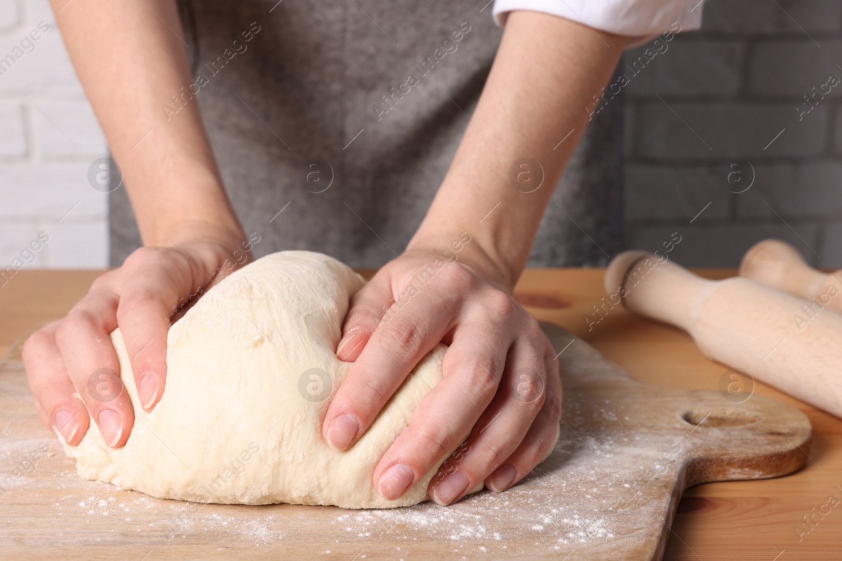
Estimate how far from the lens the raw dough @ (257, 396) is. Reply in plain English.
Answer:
Relative to the camera, the raw dough @ (257, 396) sits at a depth of 607 millimetres.
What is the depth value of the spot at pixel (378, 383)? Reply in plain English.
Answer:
The estimated depth of the spot at pixel (378, 383) from the camera is 606 millimetres.
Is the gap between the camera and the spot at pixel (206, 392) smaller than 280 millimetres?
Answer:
Nope
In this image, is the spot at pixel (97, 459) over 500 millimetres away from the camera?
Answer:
Yep
